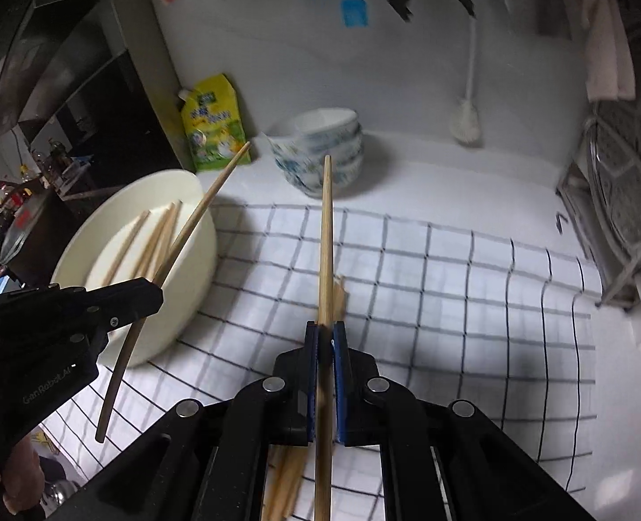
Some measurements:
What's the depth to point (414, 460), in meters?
0.046
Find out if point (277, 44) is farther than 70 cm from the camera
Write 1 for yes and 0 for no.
0
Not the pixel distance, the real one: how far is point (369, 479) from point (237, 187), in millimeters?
428
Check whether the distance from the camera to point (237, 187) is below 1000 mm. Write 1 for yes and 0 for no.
1
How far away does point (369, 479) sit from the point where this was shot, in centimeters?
16.0
